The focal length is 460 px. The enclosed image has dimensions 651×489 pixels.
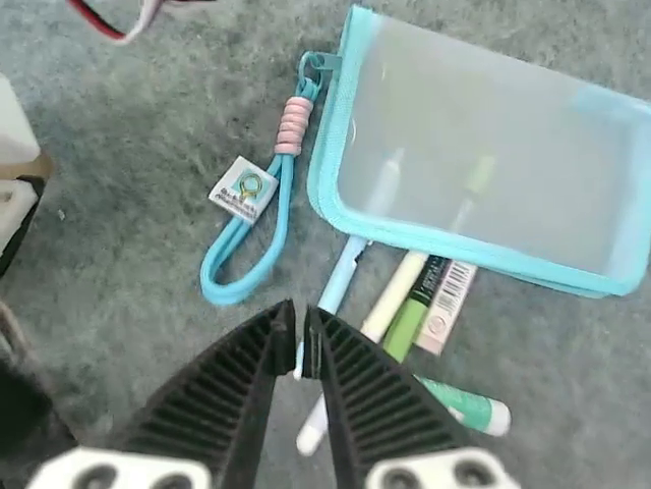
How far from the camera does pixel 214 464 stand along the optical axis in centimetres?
7.8

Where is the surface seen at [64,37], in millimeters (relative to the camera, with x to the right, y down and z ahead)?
(-143, -109, 242)

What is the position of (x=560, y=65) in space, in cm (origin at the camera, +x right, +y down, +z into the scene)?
(14.7, -11.7, 30.1)

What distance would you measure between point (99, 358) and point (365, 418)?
20.4 centimetres

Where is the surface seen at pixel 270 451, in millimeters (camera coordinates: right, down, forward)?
(-37, 117, 260)

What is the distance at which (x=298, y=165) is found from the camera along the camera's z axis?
0.869ft

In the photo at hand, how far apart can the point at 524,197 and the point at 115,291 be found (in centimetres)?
24.9

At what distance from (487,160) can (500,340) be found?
11.3cm

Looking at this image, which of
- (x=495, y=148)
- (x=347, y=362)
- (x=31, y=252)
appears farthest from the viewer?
(x=495, y=148)

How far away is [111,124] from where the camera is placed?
246 millimetres

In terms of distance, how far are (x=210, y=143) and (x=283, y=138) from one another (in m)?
0.041

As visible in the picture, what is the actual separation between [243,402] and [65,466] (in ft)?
0.105

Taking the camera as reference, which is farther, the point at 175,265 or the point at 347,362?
the point at 175,265

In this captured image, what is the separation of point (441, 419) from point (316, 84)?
0.218 m

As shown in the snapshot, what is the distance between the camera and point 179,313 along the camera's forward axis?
25.2 centimetres

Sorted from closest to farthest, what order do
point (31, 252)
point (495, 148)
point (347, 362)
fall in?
point (347, 362) < point (31, 252) < point (495, 148)

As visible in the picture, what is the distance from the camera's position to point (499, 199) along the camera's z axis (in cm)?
29.0

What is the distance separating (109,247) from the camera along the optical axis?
0.807ft

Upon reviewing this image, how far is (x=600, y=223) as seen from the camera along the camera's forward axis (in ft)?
0.995

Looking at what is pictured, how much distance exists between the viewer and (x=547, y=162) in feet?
0.975

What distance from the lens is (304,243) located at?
265 millimetres

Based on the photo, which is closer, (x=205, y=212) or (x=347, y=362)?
(x=347, y=362)
